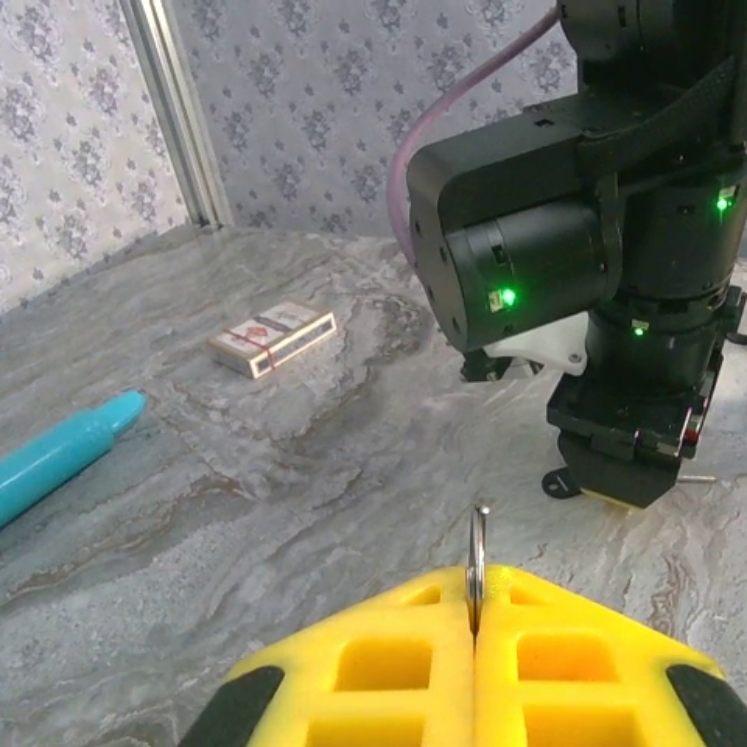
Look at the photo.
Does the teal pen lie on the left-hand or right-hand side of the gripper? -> left
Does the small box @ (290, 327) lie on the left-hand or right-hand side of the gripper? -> left
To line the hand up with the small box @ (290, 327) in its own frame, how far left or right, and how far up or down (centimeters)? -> left by 14.7 centimetres, down by 10.9 centimetres
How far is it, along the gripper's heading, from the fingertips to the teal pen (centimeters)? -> 23.6 centimetres
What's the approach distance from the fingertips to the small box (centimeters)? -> 39.8 centimetres
